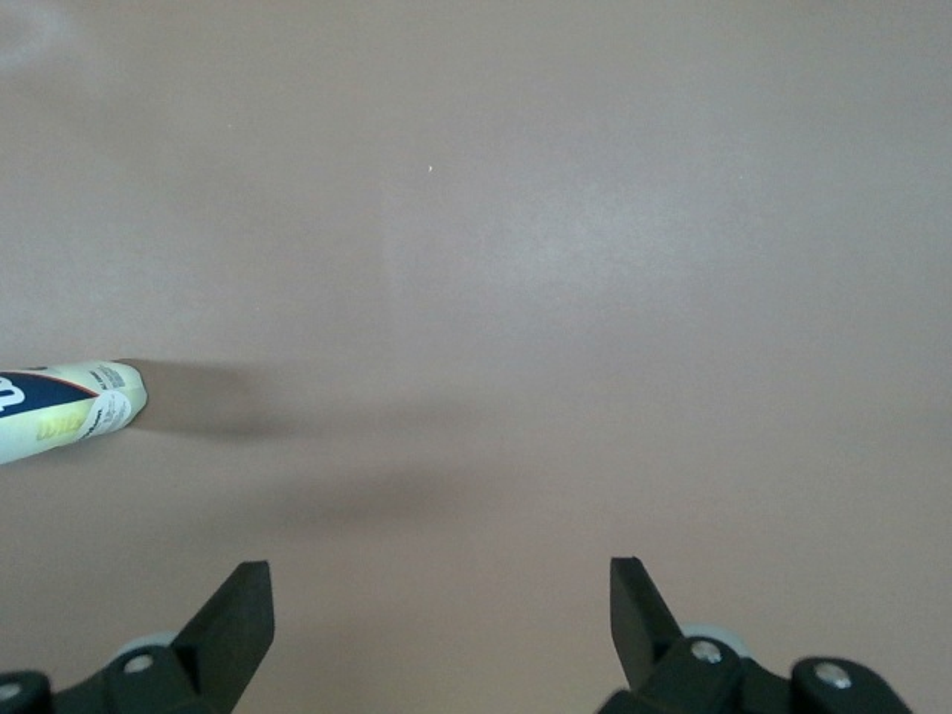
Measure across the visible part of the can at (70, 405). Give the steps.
Physical size: about 7.1 cm
Opposite edges: (66, 365), (75, 442)
Size in the image = sqrt((75 - 66)^2 + (442 - 365)^2) = 78 px
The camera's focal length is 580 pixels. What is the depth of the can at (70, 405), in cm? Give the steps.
Depth = focal length * physical size / size in the image = 580 * 7.1 / 78 = 52.8 cm
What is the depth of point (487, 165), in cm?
58.4
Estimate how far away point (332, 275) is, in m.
0.595
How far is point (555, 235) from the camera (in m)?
0.589
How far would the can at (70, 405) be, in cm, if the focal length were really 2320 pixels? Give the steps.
Depth = focal length * physical size / size in the image = 2320 * 7.1 / 78 = 211.2 cm
